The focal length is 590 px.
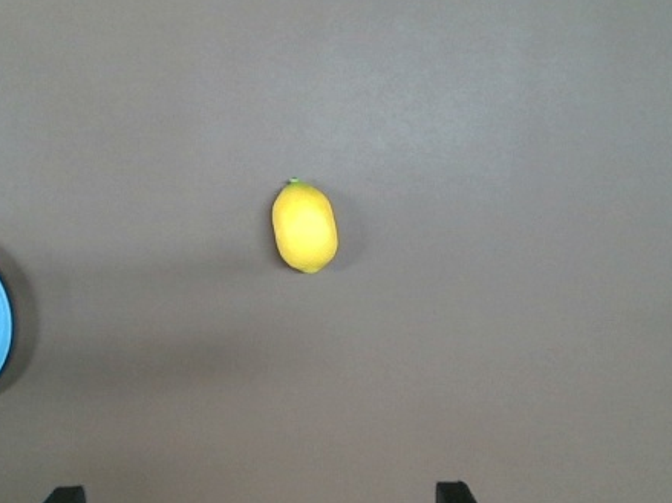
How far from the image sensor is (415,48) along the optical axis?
59.9 centimetres

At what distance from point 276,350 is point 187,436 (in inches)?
5.45

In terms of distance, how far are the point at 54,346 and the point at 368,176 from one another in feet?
1.236

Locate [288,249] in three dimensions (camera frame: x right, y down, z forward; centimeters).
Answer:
(-4.6, -0.1, 56.7)

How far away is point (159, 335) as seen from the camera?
0.617 metres

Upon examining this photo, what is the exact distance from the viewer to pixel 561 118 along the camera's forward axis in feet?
2.025

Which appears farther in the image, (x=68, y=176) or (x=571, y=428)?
(x=571, y=428)

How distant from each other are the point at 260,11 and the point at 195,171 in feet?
0.556

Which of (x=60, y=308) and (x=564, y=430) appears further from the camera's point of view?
(x=564, y=430)

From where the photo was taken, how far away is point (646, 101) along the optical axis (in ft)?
2.037

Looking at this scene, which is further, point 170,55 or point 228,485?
point 228,485

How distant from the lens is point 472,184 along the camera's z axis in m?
0.620

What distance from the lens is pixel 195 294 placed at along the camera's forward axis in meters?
0.614

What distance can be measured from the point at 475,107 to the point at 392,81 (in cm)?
8.8

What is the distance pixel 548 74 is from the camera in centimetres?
61.1

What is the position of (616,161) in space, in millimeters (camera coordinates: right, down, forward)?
(287, -92, 627)

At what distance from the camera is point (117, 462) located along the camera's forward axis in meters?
0.632

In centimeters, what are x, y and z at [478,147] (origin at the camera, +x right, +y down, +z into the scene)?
(14.4, -10.5, 61.5)

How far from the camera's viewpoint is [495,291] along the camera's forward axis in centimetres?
63.6

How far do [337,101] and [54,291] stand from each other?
35.3cm

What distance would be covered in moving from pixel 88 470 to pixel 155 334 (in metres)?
0.176
